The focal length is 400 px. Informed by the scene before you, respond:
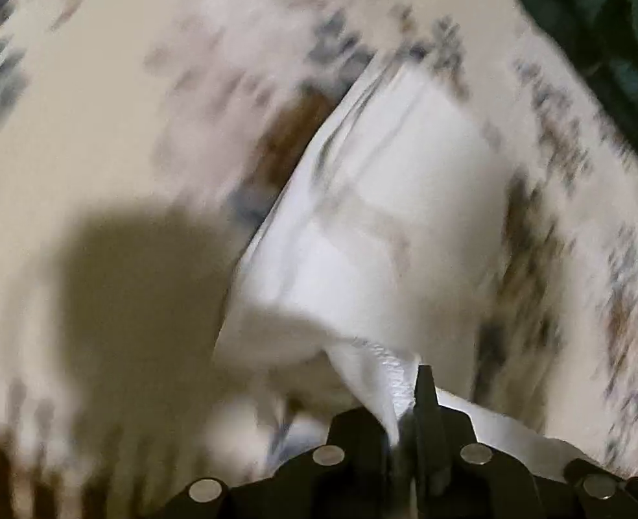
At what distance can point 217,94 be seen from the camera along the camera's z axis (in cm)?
24.3

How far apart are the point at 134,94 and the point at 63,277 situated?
0.383 ft

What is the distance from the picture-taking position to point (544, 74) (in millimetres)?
495

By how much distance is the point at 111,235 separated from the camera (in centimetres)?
20.2

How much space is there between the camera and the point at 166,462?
0.640ft

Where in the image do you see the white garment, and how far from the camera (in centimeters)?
(393, 222), 29.2 centimeters

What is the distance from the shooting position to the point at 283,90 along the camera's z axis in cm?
26.8

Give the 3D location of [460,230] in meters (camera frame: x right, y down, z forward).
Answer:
(0.121, -0.025, 0.327)

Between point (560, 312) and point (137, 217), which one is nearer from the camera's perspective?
point (137, 217)

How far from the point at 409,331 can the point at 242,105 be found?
20.0cm

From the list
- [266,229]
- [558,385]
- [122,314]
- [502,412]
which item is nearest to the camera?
[122,314]

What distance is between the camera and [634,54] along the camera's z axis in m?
0.459

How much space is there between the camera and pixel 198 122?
235 millimetres

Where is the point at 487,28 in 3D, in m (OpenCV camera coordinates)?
(0.211, -0.317, 0.434)

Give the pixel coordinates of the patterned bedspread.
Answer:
[69,27]

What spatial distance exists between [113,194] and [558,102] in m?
0.605

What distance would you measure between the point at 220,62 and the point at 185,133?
0.201 ft

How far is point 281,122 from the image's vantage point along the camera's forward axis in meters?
0.264

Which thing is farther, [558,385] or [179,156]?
[558,385]
